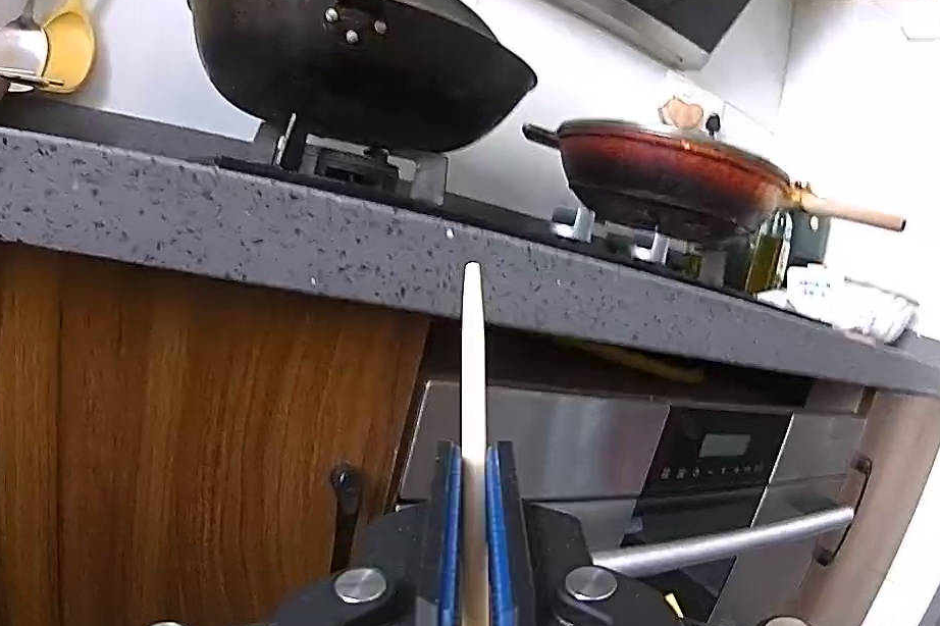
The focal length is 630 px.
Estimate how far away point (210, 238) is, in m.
0.238
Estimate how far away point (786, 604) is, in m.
0.662
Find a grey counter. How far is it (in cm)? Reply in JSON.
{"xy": [70, 174], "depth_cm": 20.4}
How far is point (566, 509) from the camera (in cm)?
41.3
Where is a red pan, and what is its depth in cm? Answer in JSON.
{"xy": [672, 174], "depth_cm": 68.1}
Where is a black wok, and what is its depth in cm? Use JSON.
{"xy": [366, 62], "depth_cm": 45.8}
